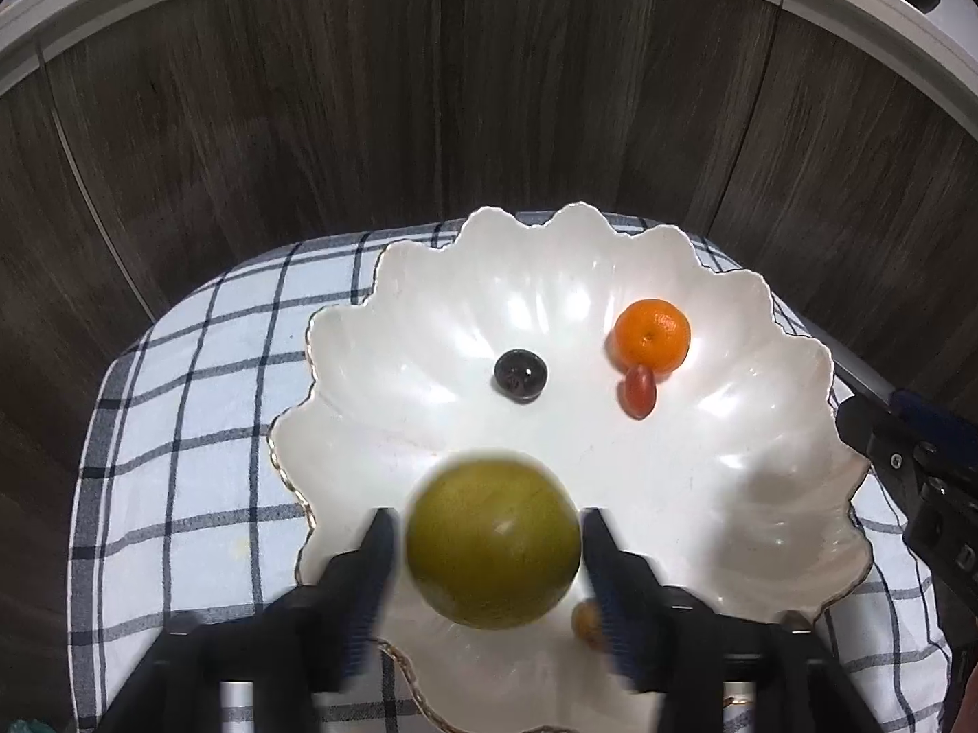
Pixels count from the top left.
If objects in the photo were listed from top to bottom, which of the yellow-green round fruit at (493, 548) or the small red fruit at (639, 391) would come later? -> the yellow-green round fruit
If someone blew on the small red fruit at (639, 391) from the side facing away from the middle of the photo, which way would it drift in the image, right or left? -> left
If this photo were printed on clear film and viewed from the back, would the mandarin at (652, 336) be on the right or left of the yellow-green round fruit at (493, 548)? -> left
